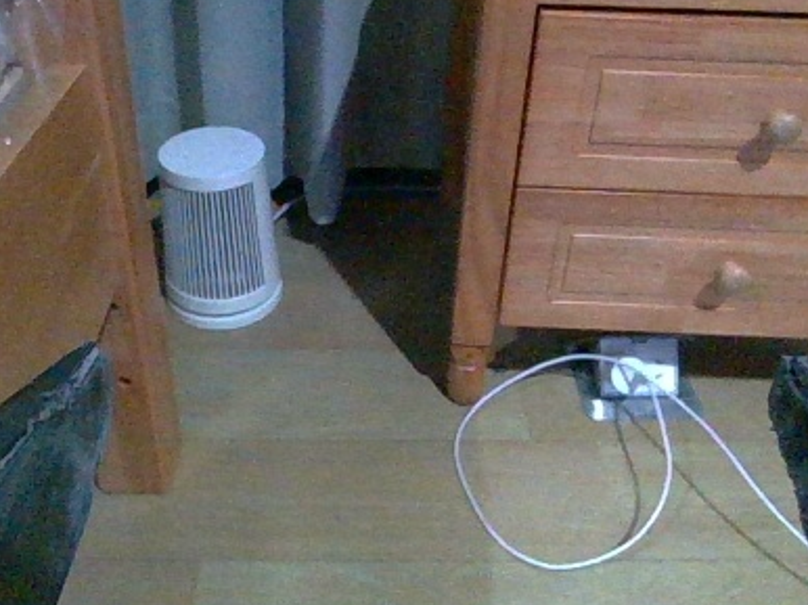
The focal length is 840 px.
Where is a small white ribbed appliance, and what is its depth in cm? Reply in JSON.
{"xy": [218, 227], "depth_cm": 89.3}
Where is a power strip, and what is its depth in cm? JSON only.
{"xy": [637, 373], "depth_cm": 83.6}
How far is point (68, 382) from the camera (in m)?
0.090
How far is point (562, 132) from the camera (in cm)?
65.4
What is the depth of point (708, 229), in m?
0.692
